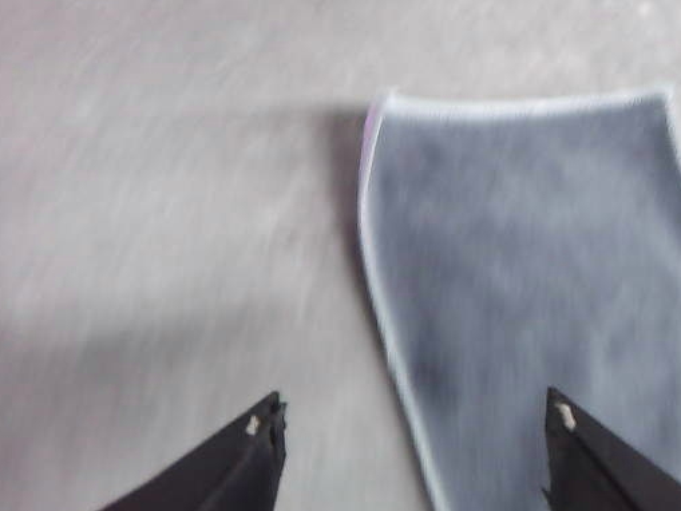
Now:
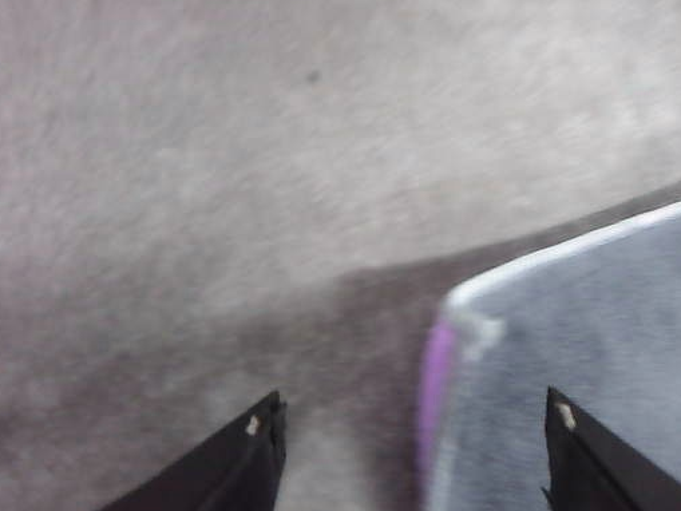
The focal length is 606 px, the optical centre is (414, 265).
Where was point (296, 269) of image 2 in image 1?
[304, 103]
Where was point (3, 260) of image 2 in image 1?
[161, 70]
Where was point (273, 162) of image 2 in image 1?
[295, 51]
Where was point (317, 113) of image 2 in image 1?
[322, 32]
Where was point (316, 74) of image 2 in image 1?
[322, 14]
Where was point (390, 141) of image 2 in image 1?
[365, 52]
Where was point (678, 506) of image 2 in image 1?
on the gripper
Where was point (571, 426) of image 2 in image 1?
on the gripper
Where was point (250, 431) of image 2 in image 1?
on the gripper
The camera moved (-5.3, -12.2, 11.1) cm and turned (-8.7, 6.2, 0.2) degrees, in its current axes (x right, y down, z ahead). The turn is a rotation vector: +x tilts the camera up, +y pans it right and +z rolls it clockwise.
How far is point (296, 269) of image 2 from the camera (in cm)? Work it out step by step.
In image 1: (304, 103)
Lens distortion: small
Without the rotation = (304, 103) rotated by (8.7, -6.2, -0.2) degrees = (225, -6)
Parallax in y = -6 - 269 = -275 px
Pixels from centre = -6 - 265 = -271 px
Depth = (focal length × move down - pixels from centre × move ahead) / parallax = (606 × (-12.2) - (-271) × 11.1) / (-275) = (-7393.2 - (-3008.1)) / (-275) = -4385.1 / (-275) = 15.9 cm
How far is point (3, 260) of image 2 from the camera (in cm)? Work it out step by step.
In image 1: (161, 70)
Lens distortion: small
Without the rotation = (161, 70) rotated by (8.7, -6.2, -0.2) degrees = (59, -51)
Parallax in y = -51 - 260 = -311 px
Pixels from centre = -51 - 265 = -316 px
Depth = (focal length × move down - pixels from centre × move ahead) / parallax = (606 × (-12.2) - (-316) × 11.1) / (-311) = (-7393.2 - (-3507.6)) / (-311) = -3885.6 / (-311) = 12.5 cm
